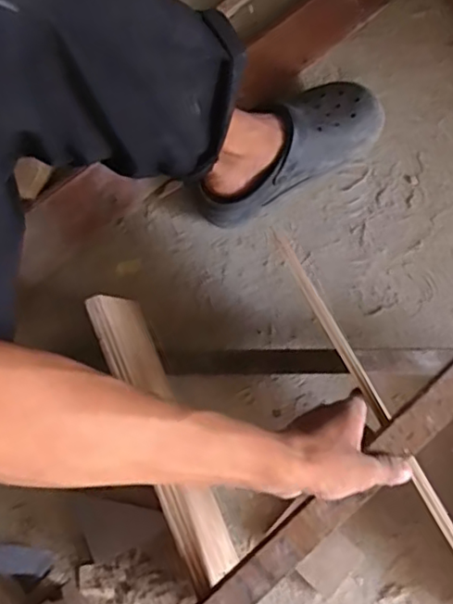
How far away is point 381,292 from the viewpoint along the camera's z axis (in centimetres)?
76.9

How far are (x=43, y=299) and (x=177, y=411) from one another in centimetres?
39.6

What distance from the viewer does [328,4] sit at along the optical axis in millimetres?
843

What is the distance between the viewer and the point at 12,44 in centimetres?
32.7

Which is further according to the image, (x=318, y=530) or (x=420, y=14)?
(x=420, y=14)

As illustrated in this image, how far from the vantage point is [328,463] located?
1.459ft

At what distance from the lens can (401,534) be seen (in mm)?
703

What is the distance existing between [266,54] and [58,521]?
671mm

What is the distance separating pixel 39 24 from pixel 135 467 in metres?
0.277

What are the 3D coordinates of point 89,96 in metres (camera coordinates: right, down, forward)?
(-0.099, -0.150, 0.428)

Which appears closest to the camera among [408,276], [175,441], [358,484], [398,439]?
[175,441]

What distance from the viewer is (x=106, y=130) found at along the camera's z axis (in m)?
0.468

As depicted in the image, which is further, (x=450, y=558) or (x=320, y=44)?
(x=320, y=44)

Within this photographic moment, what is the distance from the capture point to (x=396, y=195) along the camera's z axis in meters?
0.796

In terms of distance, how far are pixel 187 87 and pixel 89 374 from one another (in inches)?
11.40

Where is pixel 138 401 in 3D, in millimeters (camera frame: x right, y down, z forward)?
(-56, 63, 392)

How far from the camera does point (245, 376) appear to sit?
28.80 inches

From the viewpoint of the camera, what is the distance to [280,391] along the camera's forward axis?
0.735 metres

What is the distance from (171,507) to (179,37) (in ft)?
1.350

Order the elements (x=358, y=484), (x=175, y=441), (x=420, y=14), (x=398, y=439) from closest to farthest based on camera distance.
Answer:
(x=175, y=441)
(x=358, y=484)
(x=398, y=439)
(x=420, y=14)

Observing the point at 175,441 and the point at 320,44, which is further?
the point at 320,44

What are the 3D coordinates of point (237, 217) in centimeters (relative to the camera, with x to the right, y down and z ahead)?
(1.5, -11.0, 75.2)

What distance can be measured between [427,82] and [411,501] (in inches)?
22.78
